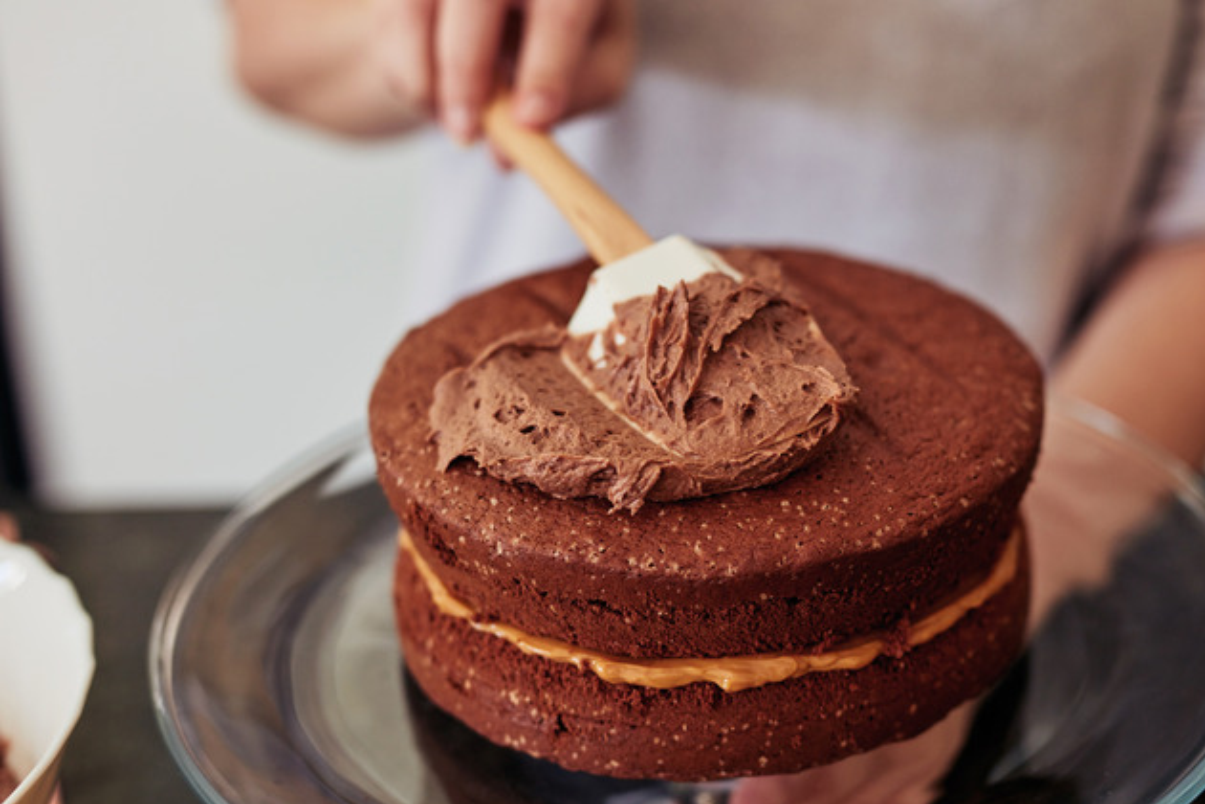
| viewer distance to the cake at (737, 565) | 23.6 in. |
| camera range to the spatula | 27.8 in. |
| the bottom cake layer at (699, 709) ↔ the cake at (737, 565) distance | 2.3 in. |
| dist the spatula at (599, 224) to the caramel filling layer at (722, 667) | 6.5 in. |
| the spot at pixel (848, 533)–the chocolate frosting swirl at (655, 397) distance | 2.8 in. |
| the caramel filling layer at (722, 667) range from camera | 24.8 in. |
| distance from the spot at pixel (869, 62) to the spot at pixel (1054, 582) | 11.1 in. |
